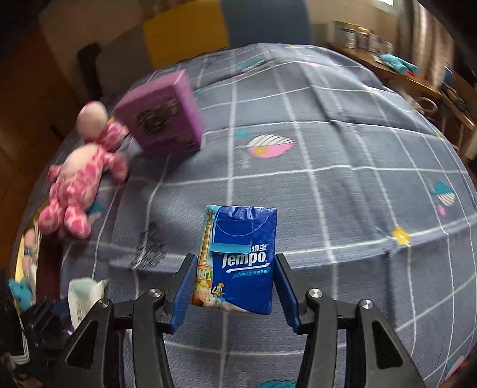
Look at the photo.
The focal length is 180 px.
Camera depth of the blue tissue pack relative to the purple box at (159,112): closer.
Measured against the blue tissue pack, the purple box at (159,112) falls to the left in the image.
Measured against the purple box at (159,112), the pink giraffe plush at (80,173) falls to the left in the image.
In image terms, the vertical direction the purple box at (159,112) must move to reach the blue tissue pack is down.
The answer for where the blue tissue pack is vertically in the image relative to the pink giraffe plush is down.
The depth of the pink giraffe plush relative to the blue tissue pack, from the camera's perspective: farther.
